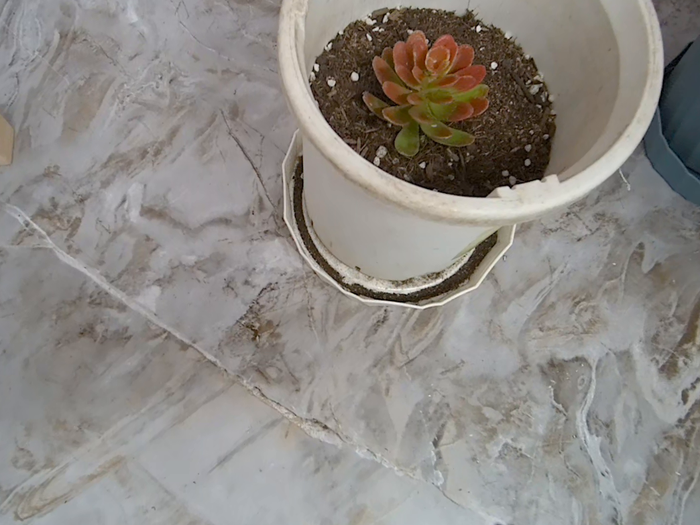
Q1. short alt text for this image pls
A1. Potted succulent on a marbled surface

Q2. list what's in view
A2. A potted succulent on a saucer, part of a blue-grey object at the right edge, a bit of a beige object at the left edge, and a marbled surface.

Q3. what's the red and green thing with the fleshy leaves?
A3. It's a small succulent plant.

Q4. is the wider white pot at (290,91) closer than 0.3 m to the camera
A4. Yes

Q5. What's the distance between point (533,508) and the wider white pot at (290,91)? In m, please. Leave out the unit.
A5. 0.275

